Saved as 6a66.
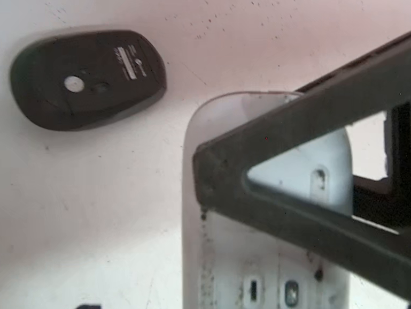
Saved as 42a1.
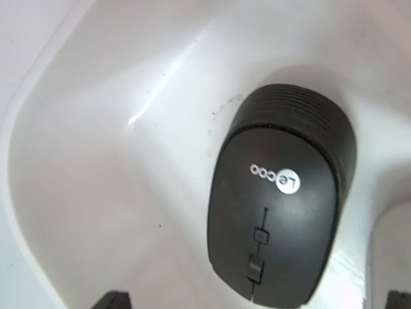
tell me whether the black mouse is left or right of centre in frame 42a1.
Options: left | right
right
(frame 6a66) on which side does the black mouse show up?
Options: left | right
left
